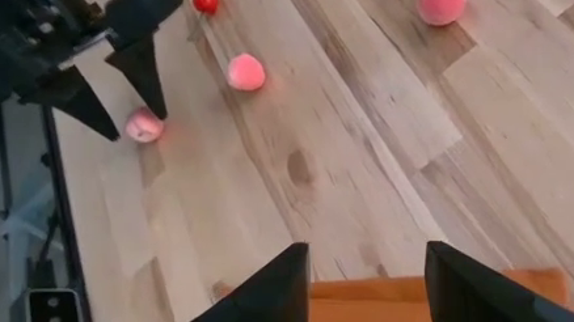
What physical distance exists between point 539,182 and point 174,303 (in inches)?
11.30

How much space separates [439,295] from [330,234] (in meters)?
0.21

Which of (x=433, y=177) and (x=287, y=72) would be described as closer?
(x=433, y=177)

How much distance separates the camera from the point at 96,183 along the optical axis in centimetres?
46.5

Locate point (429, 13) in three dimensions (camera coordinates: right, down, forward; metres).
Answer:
(0.097, -0.100, 0.287)

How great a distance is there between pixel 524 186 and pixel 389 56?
0.14 meters

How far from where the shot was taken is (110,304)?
1.305ft

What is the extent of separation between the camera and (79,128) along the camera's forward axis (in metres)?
0.52

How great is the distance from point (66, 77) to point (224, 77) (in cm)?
12.5

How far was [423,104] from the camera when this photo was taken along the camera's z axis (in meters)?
0.29

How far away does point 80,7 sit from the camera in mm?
305

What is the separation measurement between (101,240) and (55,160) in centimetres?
14.6

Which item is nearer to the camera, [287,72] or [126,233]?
[287,72]

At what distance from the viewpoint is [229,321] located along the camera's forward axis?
0.07 meters

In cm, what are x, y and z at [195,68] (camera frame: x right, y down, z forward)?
(-8.6, -8.9, 43.1)

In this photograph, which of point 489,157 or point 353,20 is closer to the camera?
point 489,157

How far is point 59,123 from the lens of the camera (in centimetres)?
54.1

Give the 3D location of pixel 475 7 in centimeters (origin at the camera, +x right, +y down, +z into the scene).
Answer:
(12.9, -10.6, 28.6)

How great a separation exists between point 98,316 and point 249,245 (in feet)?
0.58

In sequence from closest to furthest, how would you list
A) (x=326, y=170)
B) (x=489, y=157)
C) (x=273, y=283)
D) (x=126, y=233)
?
(x=273, y=283), (x=489, y=157), (x=326, y=170), (x=126, y=233)

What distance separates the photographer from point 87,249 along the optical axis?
441 mm

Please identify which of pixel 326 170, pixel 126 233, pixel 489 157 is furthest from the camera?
pixel 126 233

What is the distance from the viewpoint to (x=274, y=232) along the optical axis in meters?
0.32
